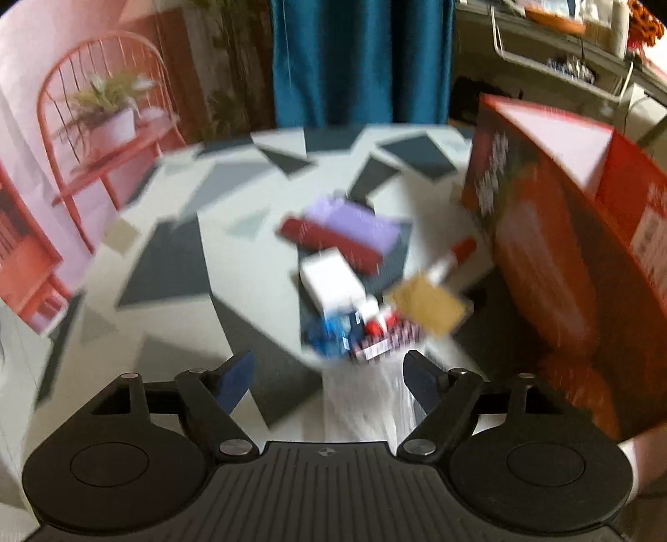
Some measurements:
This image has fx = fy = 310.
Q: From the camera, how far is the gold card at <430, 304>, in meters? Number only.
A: 0.231
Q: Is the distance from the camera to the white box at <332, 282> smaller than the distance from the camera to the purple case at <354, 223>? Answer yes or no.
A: yes
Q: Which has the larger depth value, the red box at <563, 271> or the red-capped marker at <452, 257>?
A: red-capped marker
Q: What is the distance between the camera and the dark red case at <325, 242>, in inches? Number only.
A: 10.9
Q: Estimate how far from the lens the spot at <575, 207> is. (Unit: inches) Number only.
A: 5.7
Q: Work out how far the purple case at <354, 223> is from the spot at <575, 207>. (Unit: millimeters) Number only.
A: 191
